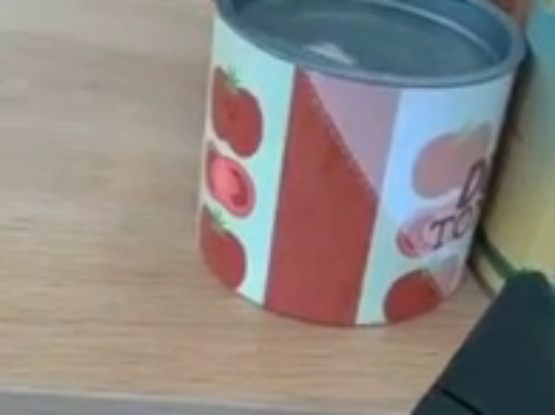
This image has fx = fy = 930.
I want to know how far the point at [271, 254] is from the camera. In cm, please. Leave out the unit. 19.2
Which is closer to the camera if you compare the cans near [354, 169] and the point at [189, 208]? cans near [354, 169]
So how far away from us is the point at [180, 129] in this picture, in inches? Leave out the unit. 10.2
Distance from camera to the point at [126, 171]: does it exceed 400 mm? No
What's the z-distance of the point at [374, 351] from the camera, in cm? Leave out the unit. 19.1
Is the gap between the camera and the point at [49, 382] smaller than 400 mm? Yes
